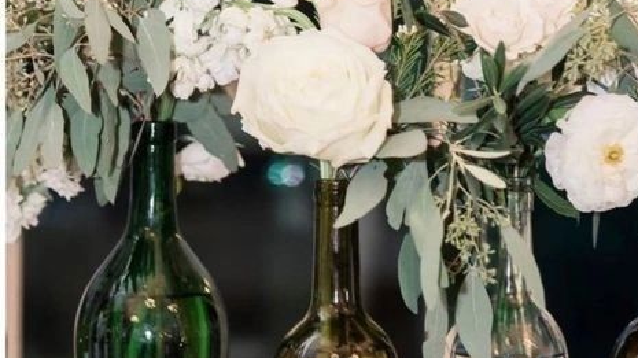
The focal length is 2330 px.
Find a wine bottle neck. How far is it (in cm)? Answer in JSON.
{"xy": [334, 251], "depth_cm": 145.2}
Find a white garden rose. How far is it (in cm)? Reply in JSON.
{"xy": [316, 98], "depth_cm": 137.0}
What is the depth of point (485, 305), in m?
1.424
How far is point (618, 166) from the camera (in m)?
1.405
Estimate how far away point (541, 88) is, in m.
1.432
